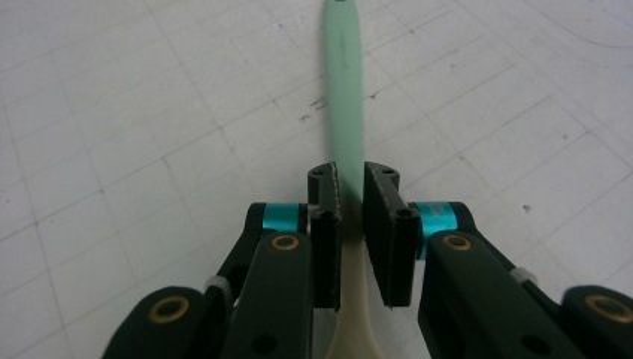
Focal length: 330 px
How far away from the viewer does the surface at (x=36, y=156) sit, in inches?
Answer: 4.9 inches.
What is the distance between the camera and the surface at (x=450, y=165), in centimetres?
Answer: 11.8 centimetres.
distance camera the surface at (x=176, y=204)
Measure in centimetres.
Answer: 11.4 centimetres.
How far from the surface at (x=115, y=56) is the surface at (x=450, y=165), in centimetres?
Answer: 14.9 centimetres.
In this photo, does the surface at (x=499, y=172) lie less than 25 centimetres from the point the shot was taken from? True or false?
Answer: True.
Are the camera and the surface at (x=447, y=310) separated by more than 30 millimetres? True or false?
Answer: True.
